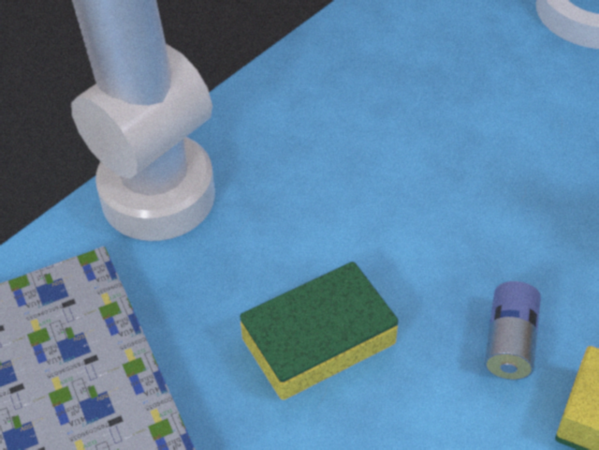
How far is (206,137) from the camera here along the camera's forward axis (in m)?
0.86

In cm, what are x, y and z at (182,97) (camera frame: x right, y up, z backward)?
(-8.2, 9.0, -71.8)

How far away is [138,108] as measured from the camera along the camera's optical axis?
2.293 ft

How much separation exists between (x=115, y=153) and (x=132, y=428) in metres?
0.19

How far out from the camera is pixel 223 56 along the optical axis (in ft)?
6.77

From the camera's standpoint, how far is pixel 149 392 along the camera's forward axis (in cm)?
67.4

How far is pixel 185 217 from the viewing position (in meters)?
0.77

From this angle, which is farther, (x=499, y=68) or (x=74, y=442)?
(x=499, y=68)

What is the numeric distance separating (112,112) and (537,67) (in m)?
0.40

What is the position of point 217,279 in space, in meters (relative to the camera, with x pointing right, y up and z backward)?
(-0.061, -0.041, -0.762)

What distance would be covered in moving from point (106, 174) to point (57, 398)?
0.19m

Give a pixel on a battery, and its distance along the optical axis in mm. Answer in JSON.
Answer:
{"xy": [513, 331], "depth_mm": 690}

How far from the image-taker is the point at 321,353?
0.69 metres

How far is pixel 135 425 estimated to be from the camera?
0.66 metres

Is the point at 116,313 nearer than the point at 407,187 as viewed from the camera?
Yes

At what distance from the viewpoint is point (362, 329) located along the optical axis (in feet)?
2.29

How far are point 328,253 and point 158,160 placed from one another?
0.15 meters

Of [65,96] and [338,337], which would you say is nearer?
[338,337]
